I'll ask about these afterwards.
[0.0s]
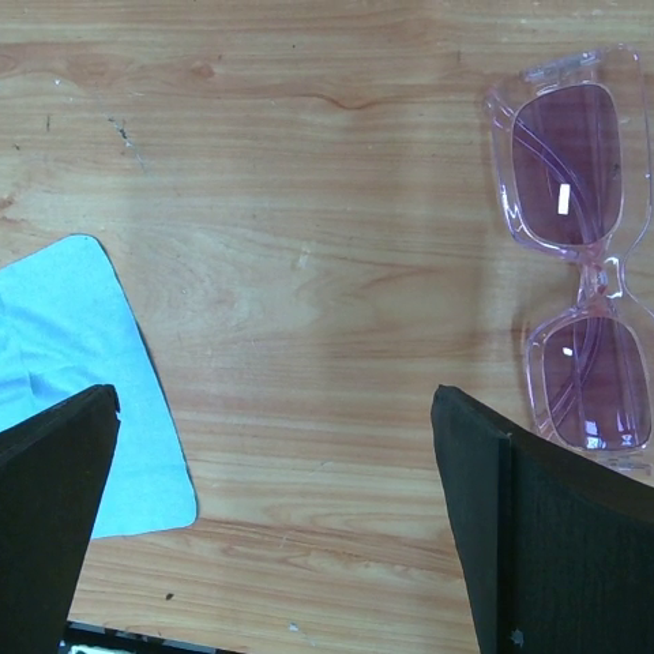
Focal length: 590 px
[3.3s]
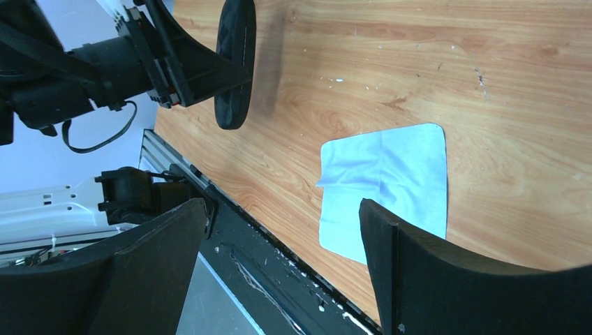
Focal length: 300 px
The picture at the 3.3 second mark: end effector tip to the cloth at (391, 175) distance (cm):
16
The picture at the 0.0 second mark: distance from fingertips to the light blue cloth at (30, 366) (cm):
17
